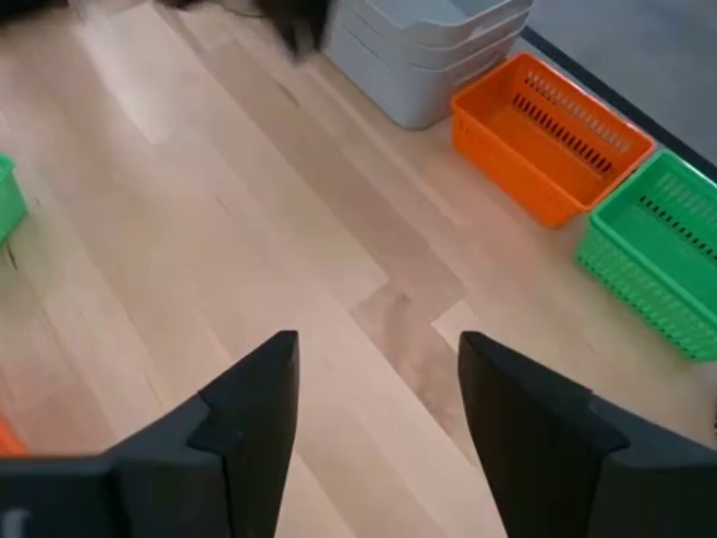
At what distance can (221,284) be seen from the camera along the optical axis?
38.8cm

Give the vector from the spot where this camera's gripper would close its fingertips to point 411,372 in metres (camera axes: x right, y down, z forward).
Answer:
(0.033, 0.060, 0.260)

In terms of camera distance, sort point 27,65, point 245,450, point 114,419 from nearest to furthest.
point 245,450
point 114,419
point 27,65

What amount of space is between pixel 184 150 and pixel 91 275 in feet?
0.473

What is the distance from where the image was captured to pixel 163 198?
42.1 cm

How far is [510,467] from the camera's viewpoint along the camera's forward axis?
82mm

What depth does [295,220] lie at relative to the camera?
1.389ft

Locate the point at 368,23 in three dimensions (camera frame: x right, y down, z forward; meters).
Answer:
(0.009, -0.221, 0.435)

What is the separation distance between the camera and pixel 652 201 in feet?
1.451

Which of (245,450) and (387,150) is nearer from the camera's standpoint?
(245,450)

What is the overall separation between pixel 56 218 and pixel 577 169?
0.481 m

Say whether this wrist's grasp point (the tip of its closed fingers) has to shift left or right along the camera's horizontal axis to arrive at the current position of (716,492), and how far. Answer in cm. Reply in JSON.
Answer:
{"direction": "right", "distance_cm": 2.5}

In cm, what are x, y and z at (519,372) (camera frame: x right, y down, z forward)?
(2.7, 1.7, 8.1)

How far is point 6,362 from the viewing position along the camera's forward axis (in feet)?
1.125

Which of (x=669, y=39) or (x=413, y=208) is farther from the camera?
(x=669, y=39)

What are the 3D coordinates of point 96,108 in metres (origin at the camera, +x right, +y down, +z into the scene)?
(-0.256, -0.157, 0.461)

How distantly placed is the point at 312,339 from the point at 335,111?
0.795 ft

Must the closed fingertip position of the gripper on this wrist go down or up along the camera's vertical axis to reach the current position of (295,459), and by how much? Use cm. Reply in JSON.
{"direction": "down", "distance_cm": 11.3}

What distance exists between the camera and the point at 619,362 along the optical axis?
390mm

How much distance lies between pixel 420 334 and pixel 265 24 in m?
0.392

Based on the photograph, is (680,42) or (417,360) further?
(680,42)

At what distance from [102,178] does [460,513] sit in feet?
1.309

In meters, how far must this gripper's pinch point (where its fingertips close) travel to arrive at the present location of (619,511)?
0.059

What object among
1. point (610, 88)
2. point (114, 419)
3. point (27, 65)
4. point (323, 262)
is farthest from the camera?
point (610, 88)

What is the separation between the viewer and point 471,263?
419 millimetres

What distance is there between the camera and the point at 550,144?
492 mm

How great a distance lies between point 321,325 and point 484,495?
0.167 metres
